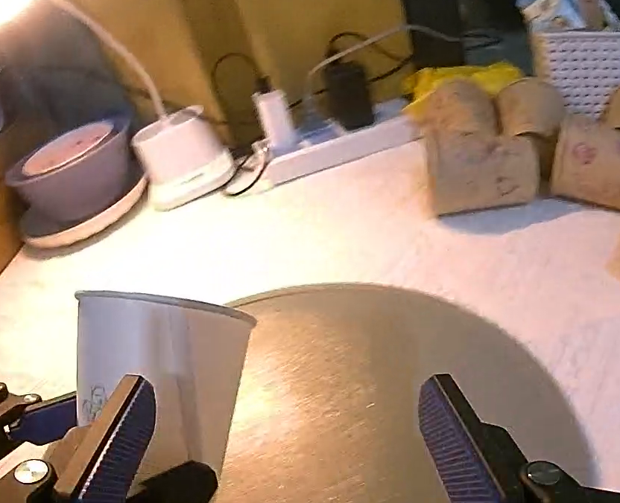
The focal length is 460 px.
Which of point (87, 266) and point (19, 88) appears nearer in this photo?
point (87, 266)

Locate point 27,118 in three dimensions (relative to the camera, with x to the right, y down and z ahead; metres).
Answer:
(-0.391, -0.189, 0.535)

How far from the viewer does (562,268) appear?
0.28 m

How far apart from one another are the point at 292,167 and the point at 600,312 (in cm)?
32.6

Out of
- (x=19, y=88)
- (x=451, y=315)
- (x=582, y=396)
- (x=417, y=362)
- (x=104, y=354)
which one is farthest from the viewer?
(x=19, y=88)

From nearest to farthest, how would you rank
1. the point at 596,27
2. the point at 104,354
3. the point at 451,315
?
the point at 104,354 < the point at 451,315 < the point at 596,27

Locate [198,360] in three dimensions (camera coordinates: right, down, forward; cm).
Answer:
(-3.5, 3.5, 14.0)

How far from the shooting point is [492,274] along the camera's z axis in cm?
29.8

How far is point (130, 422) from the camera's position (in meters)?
0.10

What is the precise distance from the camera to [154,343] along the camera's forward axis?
5.27 inches

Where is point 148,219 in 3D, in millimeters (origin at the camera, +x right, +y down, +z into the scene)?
(-176, -35, 480)

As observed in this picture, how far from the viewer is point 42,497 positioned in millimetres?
65

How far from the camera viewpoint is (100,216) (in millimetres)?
463

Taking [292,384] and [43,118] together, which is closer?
[292,384]

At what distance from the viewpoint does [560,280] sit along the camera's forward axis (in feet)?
0.90

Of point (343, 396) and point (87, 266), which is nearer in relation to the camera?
point (343, 396)

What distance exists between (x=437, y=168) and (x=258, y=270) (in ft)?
0.53

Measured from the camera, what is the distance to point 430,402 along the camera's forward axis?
0.364ft

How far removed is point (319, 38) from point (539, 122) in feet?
0.82

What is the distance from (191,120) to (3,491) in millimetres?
482

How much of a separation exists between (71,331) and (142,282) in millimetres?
78

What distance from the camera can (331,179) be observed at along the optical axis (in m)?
0.46

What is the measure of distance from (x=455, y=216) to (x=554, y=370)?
166mm
